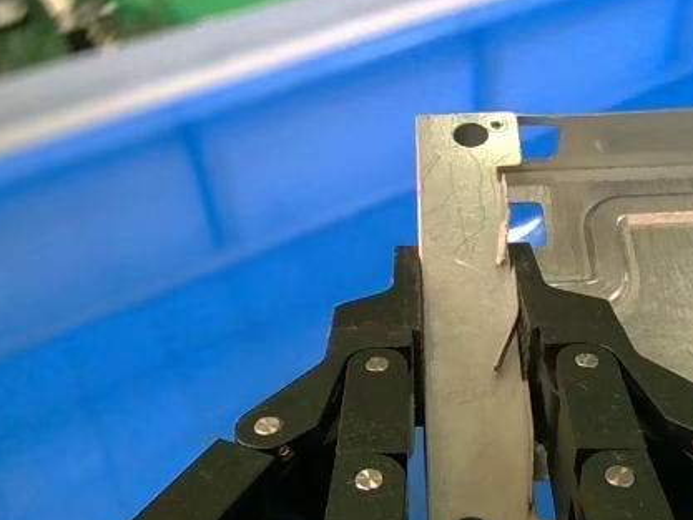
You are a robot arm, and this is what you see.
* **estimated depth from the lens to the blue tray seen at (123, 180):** 237 millimeters.
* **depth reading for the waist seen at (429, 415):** Not in the image.
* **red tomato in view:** 0.
